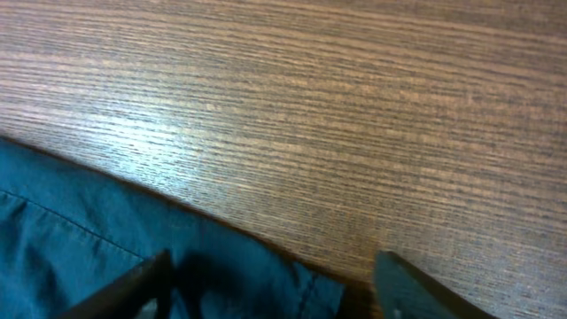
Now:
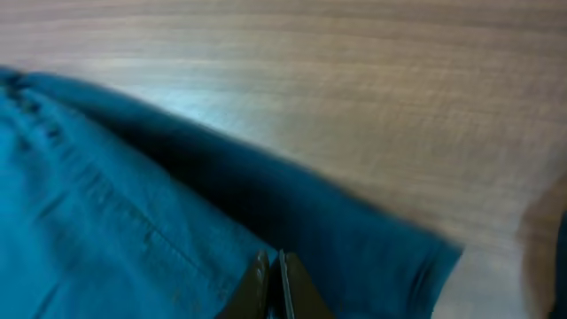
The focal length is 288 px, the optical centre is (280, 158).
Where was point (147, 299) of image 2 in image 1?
out of view
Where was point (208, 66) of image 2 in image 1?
[40, 63]
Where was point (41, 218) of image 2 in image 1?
out of view
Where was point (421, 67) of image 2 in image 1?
[377, 88]
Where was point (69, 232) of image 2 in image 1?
out of view
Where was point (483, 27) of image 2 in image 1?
[480, 27]
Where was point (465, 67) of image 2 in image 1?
[451, 93]
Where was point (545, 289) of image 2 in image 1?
out of view
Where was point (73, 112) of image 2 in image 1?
out of view
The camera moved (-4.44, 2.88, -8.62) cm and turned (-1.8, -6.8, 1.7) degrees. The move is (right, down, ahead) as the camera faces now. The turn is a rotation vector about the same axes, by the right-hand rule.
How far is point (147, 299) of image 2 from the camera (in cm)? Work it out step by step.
In image 1: out of view, so can't triangulate
Depth by eye ≈ 22.8 cm
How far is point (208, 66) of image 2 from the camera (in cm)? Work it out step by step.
In image 1: (40, 63)
Lens distortion: small
Corrected for the turn = (40, 63) rotated by (1.8, 6.8, -1.7) degrees = (88, 68)
Shift in x = 88 - 208 = -120 px
Pixels from centre = 88 - 280 = -192 px
Depth = (focal length × move right - pixels from centre × move ahead) / shift = (288 × (-4.44) - (-192) × (-8.62)) / (-120) = (-1278.72 - 1655.04) / (-120) = -2933.76 / (-120) = 24.4 cm
